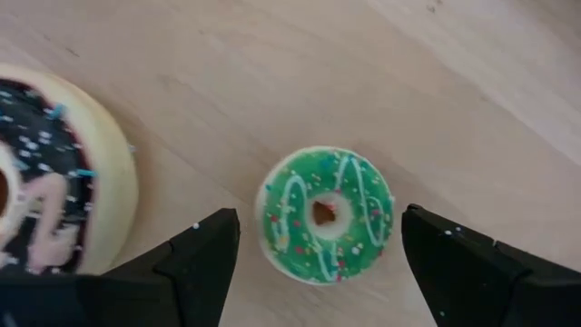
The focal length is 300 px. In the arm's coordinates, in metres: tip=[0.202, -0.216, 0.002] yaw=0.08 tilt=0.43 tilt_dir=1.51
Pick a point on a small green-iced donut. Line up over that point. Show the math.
Small green-iced donut: pixel (324, 213)
Where the gripper would land: (321, 216)
Error right in the picture ≈ 0.000 m
Error up in the picture ≈ 0.002 m
Picture right, in the arm's axes = (cos(yaw), sin(yaw)) = (cos(0.08), sin(0.08)) = (0.997, 0.080)
Picture up, in the arm's axes = (-sin(yaw), cos(yaw)) = (-0.080, 0.997)
Move = error right × picture right + error up × picture up = 0.000 × (0.997, 0.080) + 0.002 × (-0.080, 0.997) = (0.000, 0.002) m
Goal = tip + move = (0.202, -0.216) + (0.000, 0.002) = (0.202, -0.214) m
Distance to move = √(0.000² + 0.002²) = 0.002 m
Lined up before moving (within 0.02 m)? 0.002 < 0.02, so yes
